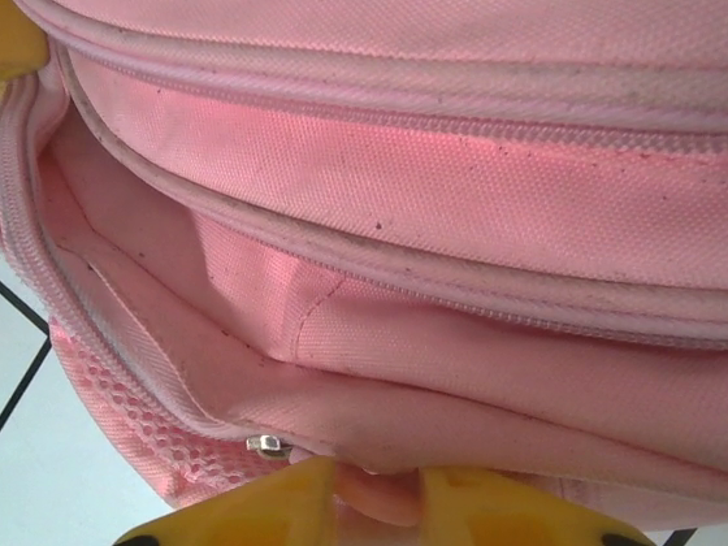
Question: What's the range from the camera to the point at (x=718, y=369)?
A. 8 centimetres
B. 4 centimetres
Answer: A.

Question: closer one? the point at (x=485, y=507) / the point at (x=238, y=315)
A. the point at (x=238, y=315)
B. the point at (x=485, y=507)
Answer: B.

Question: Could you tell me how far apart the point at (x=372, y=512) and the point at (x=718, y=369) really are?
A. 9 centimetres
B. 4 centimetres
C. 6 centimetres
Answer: C.

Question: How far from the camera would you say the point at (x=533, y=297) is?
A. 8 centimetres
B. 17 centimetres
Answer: A.

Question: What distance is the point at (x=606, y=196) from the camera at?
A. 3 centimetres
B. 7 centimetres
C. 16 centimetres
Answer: B.

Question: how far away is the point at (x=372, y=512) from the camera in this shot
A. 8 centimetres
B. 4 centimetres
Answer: A.

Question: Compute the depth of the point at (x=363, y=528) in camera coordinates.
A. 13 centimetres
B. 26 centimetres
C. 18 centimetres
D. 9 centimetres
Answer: D.

